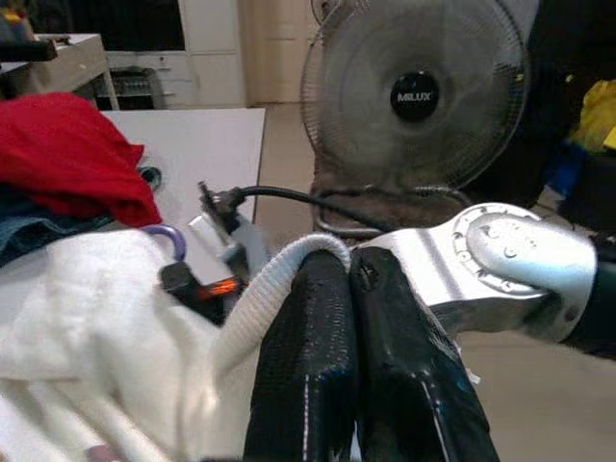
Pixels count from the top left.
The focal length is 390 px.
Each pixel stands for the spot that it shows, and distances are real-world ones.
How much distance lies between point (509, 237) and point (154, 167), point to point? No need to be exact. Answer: My estimate is 19 inches.
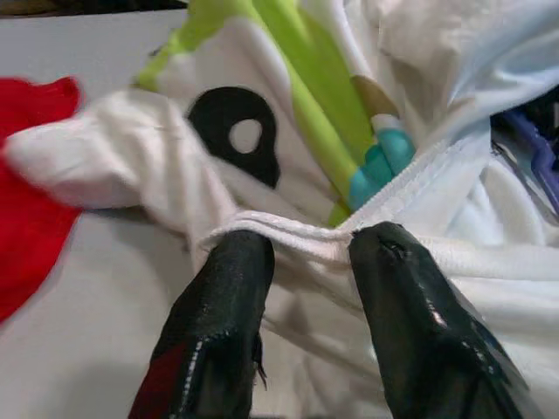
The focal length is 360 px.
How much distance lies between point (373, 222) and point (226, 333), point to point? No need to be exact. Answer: My estimate is 3 inches.
